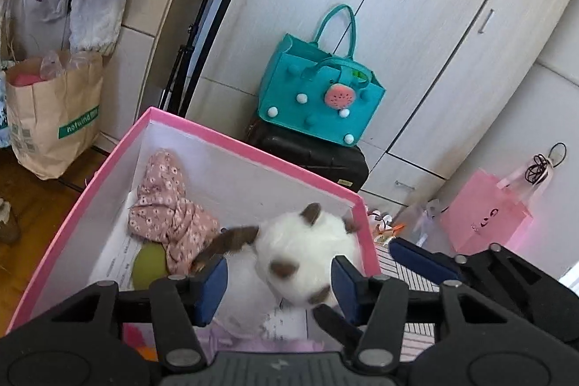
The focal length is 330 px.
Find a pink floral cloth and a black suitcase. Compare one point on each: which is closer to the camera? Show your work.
Pink floral cloth: at (170, 210), depth ≈ 24.1 cm
Black suitcase: at (320, 161), depth ≈ 87.2 cm
Comparison: 24.1 < 87.2
Closer to the camera: pink floral cloth
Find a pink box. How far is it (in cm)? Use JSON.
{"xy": [258, 157], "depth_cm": 27.4}
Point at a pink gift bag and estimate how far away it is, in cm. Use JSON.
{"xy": [482, 210], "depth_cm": 93.6}
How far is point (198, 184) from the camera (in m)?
0.291
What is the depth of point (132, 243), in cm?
27.1
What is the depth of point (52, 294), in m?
0.137
